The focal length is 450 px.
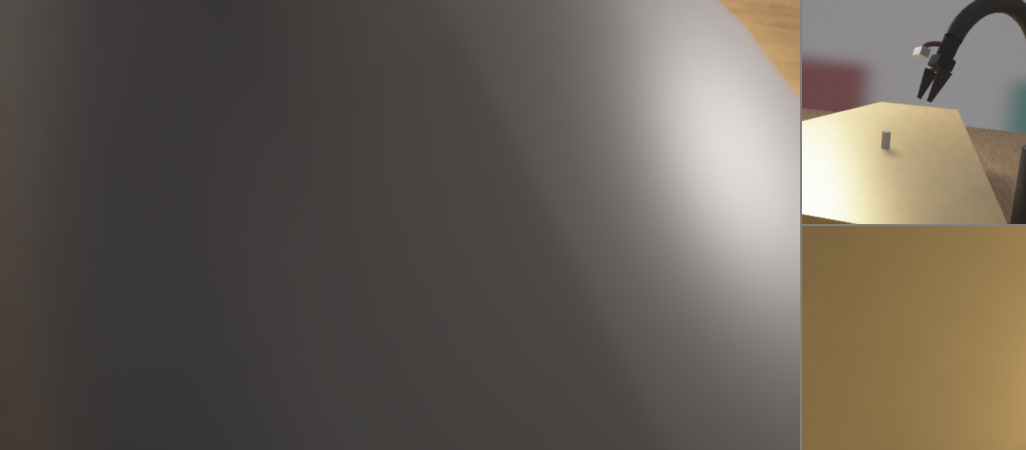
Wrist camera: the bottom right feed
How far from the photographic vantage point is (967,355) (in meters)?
0.31

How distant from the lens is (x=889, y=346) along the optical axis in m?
0.31

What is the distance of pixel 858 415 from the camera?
0.976 ft

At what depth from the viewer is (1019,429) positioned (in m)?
0.29

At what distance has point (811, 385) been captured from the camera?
0.30 m

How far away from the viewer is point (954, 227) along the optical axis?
34.5cm
